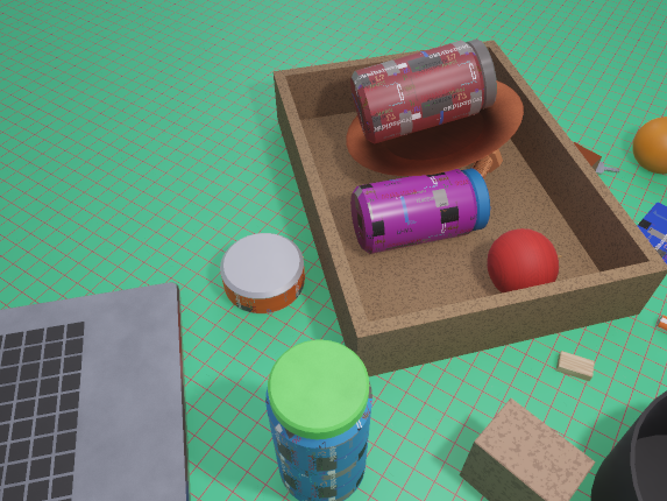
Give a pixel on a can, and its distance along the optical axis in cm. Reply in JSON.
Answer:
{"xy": [262, 273], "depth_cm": 60.2}

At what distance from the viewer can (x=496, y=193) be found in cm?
71.7

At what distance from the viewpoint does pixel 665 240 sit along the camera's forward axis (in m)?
0.672

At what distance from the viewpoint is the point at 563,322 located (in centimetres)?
58.2

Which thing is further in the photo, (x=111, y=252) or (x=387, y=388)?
(x=111, y=252)

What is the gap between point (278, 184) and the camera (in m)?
0.733

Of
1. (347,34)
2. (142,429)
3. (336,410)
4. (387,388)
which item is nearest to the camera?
(336,410)

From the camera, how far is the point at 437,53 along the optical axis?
66.3 cm

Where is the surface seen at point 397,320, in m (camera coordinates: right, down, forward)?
(0.055, 0.061, 0.518)

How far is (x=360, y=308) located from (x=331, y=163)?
277 mm

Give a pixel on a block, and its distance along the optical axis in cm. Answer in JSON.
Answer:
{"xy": [575, 366], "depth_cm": 56.1}

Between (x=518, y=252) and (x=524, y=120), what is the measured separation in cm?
23.8

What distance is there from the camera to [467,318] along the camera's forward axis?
0.529 metres

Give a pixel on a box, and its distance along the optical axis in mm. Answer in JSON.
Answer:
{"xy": [525, 466], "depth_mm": 440}

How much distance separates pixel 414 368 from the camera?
57.3cm

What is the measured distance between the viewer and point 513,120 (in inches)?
26.27

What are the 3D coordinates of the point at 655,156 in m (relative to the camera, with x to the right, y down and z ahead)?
(0.382, -0.111, 0.707)

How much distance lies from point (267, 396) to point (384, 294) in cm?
23.8

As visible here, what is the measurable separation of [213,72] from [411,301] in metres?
0.483
